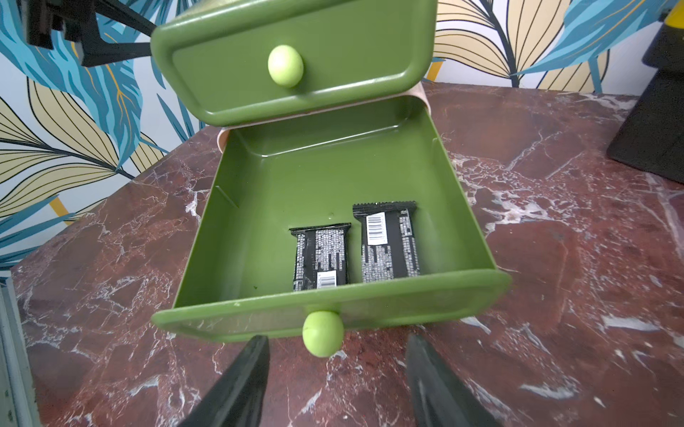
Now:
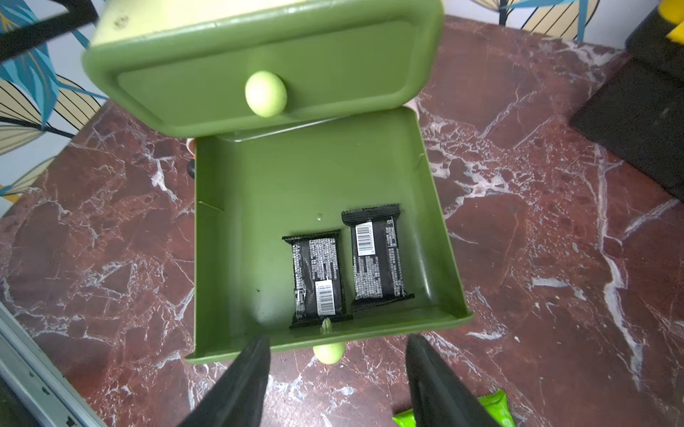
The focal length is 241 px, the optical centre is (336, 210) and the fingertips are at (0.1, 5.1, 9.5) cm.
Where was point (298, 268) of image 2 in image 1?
[301, 256]
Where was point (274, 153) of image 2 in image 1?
[295, 164]
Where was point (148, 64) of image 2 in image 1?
[196, 41]
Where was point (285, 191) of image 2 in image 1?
[300, 193]
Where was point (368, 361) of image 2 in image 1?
[382, 413]
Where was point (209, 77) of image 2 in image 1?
[241, 54]
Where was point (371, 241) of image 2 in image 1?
[383, 231]
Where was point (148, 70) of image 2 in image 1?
[196, 46]
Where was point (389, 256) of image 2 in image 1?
[403, 245]
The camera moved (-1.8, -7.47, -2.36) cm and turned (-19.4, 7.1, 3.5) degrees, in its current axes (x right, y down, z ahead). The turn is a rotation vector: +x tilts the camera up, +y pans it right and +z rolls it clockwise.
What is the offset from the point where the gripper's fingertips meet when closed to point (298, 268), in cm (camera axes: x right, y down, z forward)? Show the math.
In image 1: (301, 256)
Lens distortion: small
Without the rotation = (301, 256) rotated by (19.4, -7.1, -3.5) degrees = (270, 177)
Disparity in y = 177 - 268 = -91 px
Pixels from centre = 177 - 210 = -33 px
Depth = (focal length * move down - pixels from centre * move ahead) / disparity = (241 * (-7.47) - (-33) * (-2.36)) / (-91) = (-1800.27 - 77.88) / (-91) = -1878.15 / (-91) = 20.6 cm
Right of the camera ~ -3.2 cm
Down from the camera ~ 4.7 cm
Offset = (right, down, depth) - fingertips = (-3.2, 4.7, 20.6) - (0.1, 5.1, 9.5) = (-3.3, -0.4, 11.1) cm
Would the fingertips close on that exact spot? no
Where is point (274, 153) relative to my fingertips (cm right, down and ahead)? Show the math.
In image 1: (295, 164)
Lens distortion: small
Without the rotation = (295, 164) rotated by (19.4, -7.1, -3.5) degrees = (249, 71)
Disparity in y = 71 - 153 = -82 px
Pixels from centre = 71 - 210 = -139 px
Depth = (focal length * move down - pixels from centre * move ahead) / disparity = (241 * (-7.47) - (-139) * (-2.36)) / (-82) = (-1800.27 - 328.04) / (-82) = -2128.31 / (-82) = 26.0 cm
Right of the camera ~ -6.7 cm
Down from the camera ~ -5.7 cm
Offset = (right, down, depth) - fingertips = (-6.7, -5.7, 26.0) - (0.1, 5.1, 9.5) = (-6.8, -10.8, 16.5) cm
Would the fingertips close on that exact spot? no
